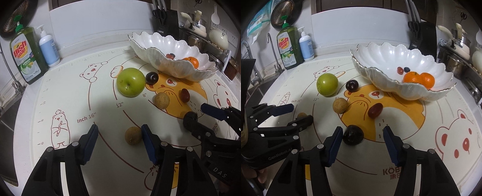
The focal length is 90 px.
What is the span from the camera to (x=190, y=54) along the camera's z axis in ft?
0.807

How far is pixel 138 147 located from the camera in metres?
0.111

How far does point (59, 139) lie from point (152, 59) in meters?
0.225

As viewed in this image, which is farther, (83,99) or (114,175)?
(83,99)

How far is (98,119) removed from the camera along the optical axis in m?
0.139

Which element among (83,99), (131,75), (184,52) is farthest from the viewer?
(184,52)

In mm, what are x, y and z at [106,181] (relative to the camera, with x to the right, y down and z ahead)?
(-16, 99, 84)

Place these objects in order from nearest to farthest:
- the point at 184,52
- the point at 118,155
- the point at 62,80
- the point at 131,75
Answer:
1. the point at 118,155
2. the point at 131,75
3. the point at 62,80
4. the point at 184,52

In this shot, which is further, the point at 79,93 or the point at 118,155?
the point at 79,93

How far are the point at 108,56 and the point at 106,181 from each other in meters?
0.314

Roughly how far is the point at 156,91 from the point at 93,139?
14.2cm

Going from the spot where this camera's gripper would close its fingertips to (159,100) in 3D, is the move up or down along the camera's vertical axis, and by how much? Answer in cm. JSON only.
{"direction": "up", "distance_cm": 3.7}

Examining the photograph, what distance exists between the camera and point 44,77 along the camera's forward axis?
0.789 ft

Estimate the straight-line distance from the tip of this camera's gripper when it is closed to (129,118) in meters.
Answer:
0.021

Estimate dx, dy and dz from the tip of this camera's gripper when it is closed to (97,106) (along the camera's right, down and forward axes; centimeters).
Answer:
(-3.7, -2.8, 2.4)

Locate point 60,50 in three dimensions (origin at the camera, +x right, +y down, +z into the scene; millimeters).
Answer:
(-255, -224, 293)

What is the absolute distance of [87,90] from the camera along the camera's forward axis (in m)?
0.180

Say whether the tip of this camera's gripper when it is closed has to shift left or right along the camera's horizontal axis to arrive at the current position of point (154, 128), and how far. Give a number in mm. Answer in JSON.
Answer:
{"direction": "right", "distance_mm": 52}

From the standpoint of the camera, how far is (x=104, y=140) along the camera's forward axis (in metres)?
0.119

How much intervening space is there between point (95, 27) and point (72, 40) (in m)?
0.115

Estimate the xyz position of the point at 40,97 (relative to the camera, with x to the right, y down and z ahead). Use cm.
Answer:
(-20.6, -1.2, 17.9)

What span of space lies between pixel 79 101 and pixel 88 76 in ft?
0.248

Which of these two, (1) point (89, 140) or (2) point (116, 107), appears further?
(2) point (116, 107)

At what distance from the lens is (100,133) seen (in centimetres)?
12.5

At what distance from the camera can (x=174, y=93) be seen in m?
0.168

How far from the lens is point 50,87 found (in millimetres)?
199

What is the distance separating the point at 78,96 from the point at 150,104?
13.7cm
